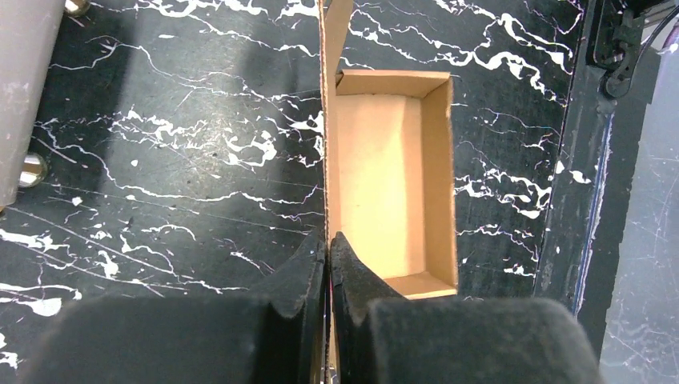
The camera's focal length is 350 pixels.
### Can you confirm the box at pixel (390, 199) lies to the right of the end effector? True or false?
True

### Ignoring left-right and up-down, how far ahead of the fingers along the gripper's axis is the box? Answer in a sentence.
Counting only the direction the gripper points, the box is ahead of the jaw tips by 122 mm.

